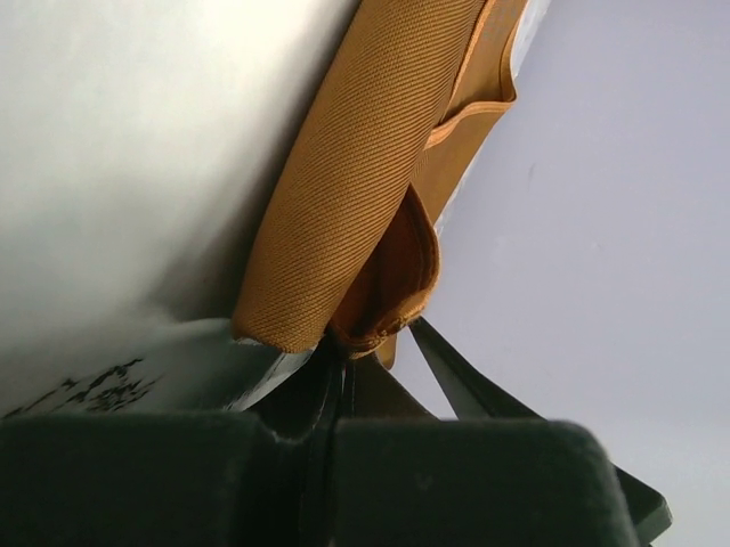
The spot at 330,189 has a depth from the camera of 2.9 inches.
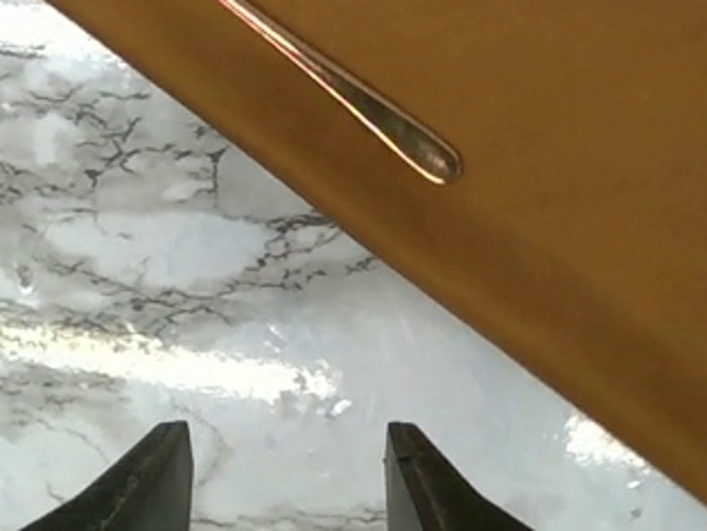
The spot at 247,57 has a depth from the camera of 10.4 inches.
